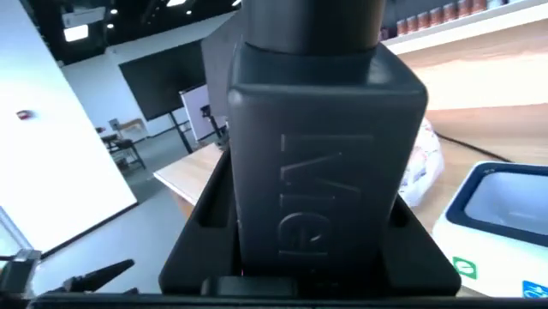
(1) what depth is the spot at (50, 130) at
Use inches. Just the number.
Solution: 111.0
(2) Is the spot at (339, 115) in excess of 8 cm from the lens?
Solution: No
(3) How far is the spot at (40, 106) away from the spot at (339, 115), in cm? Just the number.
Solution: 360.4
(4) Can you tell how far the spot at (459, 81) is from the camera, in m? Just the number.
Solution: 0.522
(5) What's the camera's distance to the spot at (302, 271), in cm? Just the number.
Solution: 7.4
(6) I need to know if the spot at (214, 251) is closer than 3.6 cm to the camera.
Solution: No
